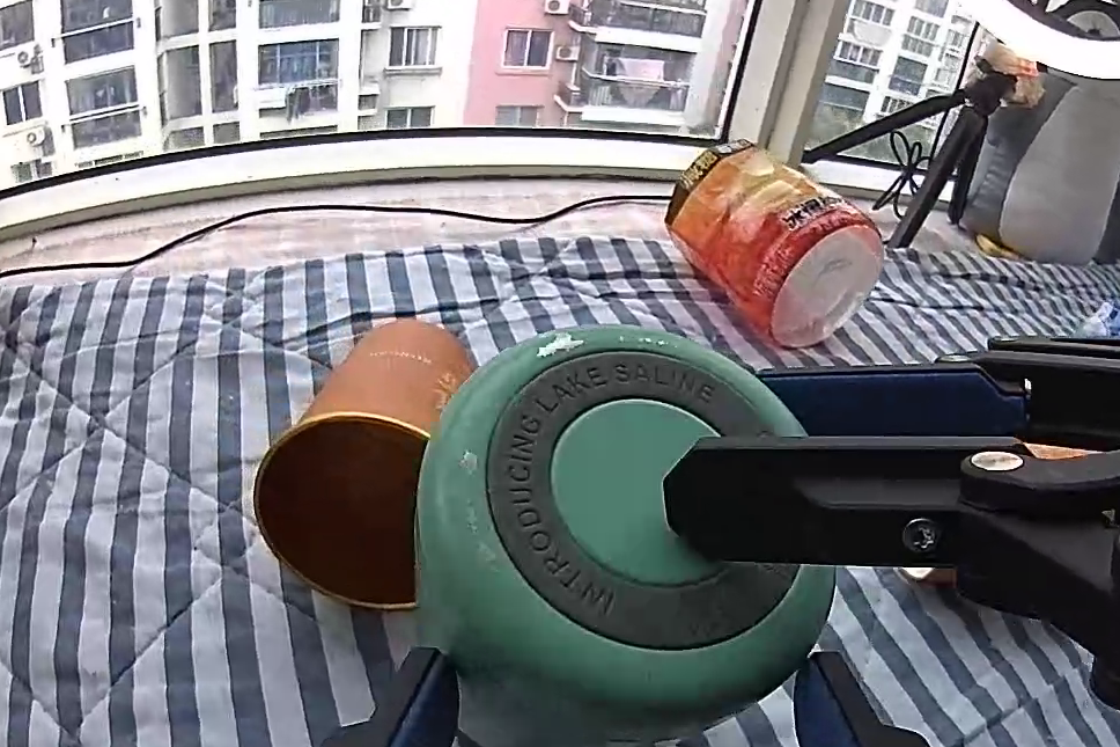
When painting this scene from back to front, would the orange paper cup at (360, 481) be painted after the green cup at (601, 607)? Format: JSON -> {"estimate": "no"}
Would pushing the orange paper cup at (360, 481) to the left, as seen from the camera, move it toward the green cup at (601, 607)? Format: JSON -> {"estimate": "no"}
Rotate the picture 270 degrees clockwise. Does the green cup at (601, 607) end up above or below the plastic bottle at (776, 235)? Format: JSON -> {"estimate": "below"}
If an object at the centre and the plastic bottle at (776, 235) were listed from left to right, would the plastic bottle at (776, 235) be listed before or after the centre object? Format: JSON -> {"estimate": "after"}
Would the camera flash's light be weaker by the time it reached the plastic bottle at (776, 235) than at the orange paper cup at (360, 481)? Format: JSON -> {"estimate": "yes"}
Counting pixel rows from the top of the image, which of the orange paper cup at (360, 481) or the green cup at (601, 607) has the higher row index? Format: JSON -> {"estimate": "the green cup"}
